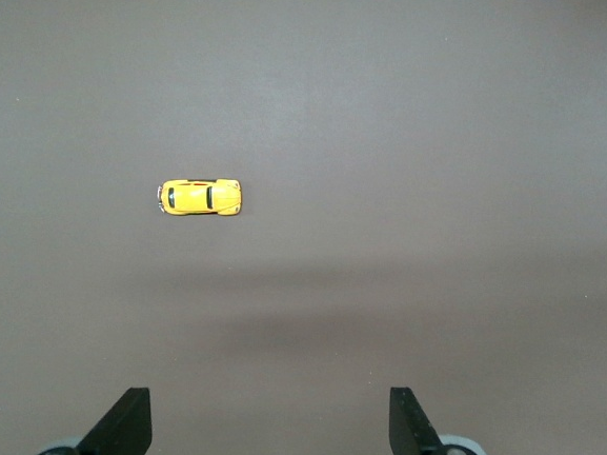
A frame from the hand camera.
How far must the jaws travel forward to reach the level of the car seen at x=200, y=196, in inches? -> Around 14.8 in to go.
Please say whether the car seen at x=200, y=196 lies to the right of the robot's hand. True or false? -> False
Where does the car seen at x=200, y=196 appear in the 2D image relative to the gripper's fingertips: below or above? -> In the 2D image, the car seen at x=200, y=196 is above the gripper's fingertips.
